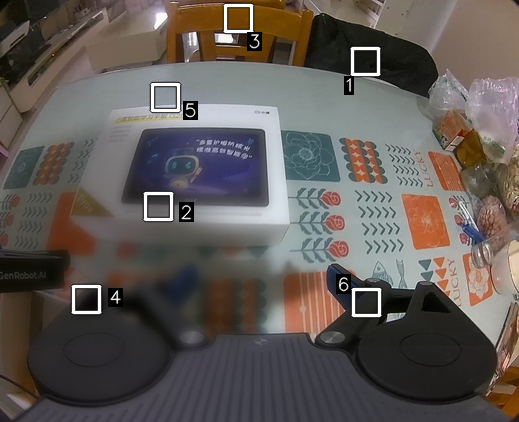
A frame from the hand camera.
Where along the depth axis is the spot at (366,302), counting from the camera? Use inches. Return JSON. {"result_in": 2.9}
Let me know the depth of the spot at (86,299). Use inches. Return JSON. {"result_in": 2.6}
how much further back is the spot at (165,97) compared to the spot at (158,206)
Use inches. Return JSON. {"result_in": 6.8}
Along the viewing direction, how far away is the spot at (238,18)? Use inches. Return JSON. {"result_in": 21.3}
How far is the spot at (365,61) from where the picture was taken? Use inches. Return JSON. {"result_in": 23.5}
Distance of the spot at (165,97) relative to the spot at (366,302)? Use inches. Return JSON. {"result_in": 17.9}
